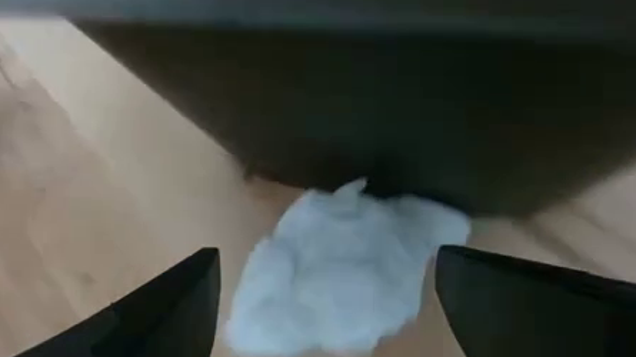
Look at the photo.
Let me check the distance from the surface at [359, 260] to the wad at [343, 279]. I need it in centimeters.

about 0.7 cm

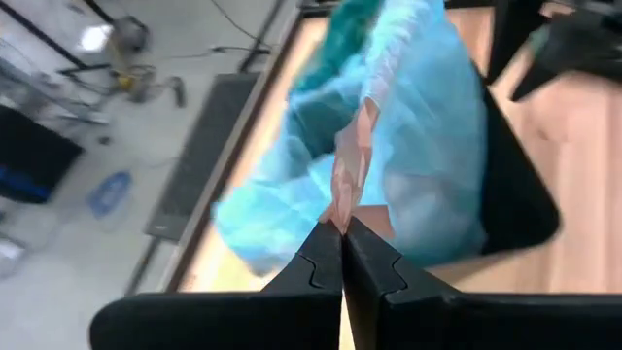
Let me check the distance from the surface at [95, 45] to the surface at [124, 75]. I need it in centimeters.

about 33.1 cm

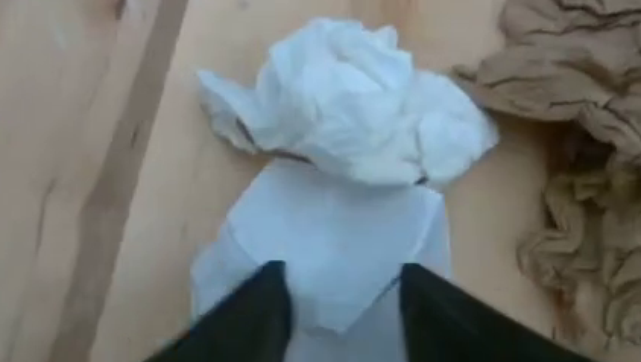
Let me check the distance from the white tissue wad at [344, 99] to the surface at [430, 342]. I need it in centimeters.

about 5.5 cm

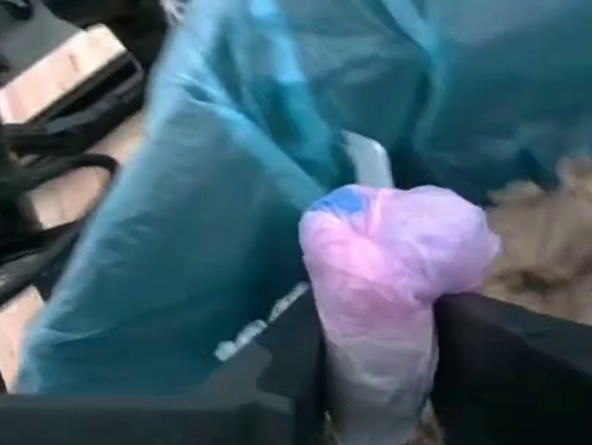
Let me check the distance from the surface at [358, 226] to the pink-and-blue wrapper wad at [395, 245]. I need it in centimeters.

about 0.8 cm

